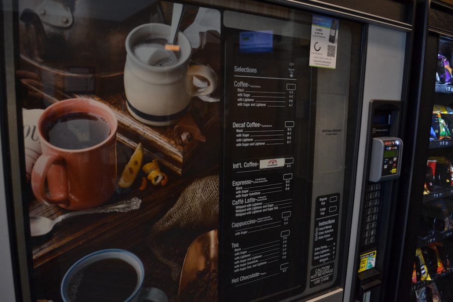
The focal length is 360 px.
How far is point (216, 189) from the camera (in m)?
0.80
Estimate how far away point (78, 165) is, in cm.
68.4
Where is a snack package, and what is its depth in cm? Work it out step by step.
Position in the image: (437, 258)
Opposite edges: (432, 243), (442, 272)
Span in pixels = √((442 - 432)² + (272 - 243)²) = 31 px
Real span ≈ 11.0 cm
Depth = focal length × real span / span in pixels = 360 × 11.0 / 31 = 127.7 cm
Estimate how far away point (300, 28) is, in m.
0.84
